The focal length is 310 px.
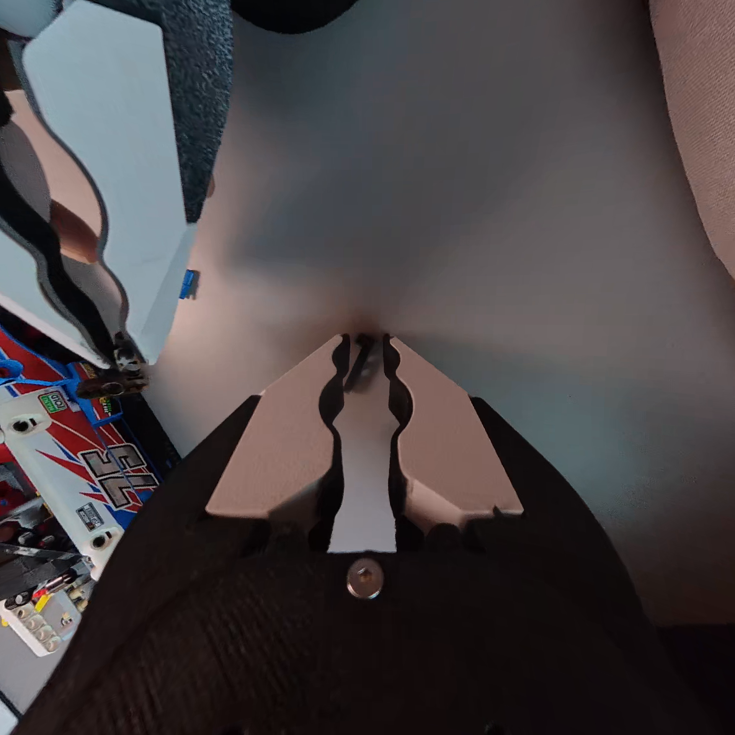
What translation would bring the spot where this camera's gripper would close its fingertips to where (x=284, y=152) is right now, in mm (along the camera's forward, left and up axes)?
(-7, 39, 87)

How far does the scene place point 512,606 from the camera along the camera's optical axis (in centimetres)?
4.7

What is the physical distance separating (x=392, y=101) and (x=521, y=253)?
0.289 feet

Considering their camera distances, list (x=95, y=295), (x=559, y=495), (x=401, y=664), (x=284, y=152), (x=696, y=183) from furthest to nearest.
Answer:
1. (x=95, y=295)
2. (x=284, y=152)
3. (x=696, y=183)
4. (x=559, y=495)
5. (x=401, y=664)

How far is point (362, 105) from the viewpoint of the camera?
138 mm

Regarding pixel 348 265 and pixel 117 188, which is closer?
pixel 117 188

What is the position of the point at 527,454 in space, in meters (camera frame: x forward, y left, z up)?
(0.077, -0.040, -0.022)

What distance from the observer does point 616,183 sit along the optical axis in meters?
0.130

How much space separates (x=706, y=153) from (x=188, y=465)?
0.186 m

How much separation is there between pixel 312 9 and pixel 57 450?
0.739ft

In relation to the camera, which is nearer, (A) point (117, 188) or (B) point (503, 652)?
(B) point (503, 652)

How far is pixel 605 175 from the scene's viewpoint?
0.426 feet

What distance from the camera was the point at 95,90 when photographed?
0.220 feet

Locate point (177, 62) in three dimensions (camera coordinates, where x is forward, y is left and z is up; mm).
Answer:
(69, 42, 68)

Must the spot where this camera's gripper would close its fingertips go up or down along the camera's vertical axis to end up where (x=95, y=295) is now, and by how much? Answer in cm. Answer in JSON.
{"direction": "up", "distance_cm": 2.7}

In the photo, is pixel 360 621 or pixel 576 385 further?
pixel 576 385

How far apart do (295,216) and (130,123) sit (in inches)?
3.25

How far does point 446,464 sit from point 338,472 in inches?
1.03

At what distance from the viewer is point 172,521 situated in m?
0.062

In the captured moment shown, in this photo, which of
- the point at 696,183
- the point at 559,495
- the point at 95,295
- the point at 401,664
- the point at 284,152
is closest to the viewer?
the point at 401,664

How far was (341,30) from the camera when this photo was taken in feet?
0.437

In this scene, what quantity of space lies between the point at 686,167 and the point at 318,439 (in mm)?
164

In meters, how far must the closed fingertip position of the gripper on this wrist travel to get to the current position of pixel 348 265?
0.037

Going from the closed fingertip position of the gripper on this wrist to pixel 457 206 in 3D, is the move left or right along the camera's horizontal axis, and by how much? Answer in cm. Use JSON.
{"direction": "right", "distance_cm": 4.1}

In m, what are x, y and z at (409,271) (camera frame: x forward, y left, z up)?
(0.148, -0.020, 0.046)

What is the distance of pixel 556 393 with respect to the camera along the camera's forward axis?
149mm

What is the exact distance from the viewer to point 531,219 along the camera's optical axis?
0.137m
